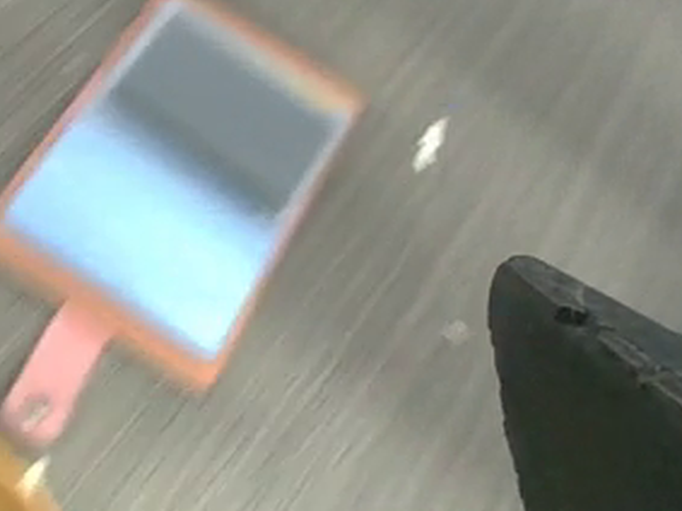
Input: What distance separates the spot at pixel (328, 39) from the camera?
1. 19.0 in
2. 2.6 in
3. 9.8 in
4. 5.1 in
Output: 1.
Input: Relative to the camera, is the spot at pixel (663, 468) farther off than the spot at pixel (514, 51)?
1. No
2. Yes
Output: 1.
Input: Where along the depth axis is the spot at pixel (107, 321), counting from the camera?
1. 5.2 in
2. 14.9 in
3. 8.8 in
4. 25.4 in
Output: 2.
